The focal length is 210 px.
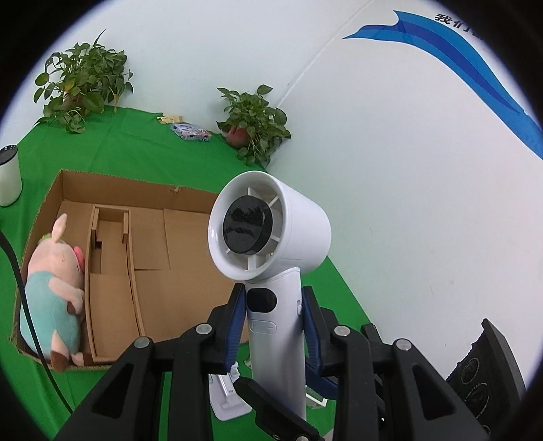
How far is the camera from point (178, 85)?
764 mm

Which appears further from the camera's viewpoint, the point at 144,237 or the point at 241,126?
the point at 241,126

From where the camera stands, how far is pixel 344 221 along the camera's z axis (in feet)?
2.481

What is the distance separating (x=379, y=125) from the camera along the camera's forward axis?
64.6cm

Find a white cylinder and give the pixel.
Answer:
(8, 176)

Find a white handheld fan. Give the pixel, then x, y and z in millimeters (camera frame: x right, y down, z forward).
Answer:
(272, 236), at (-1, 1, 100)

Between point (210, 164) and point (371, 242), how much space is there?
2.178 feet

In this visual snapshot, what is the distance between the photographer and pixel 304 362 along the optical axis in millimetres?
101

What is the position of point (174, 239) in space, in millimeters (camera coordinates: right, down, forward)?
(-208, 9, 406)

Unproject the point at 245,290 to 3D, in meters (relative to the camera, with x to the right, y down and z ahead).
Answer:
(-0.015, 0.030, 0.110)

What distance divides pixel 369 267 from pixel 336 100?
0.738 metres

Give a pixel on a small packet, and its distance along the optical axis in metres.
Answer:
[189,132], 0.798 metres

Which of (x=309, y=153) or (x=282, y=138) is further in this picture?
(x=282, y=138)

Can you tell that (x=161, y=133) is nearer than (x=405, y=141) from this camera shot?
No

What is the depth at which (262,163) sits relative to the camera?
107.1cm

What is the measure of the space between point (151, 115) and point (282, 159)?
2.379 ft

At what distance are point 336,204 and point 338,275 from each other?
27.7cm

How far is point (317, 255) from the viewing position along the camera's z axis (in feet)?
0.381

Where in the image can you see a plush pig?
[54,292]

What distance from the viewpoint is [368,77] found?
0.657 meters

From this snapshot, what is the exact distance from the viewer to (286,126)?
101.2cm

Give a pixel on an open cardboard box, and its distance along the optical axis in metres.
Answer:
[135,189], 0.363 metres
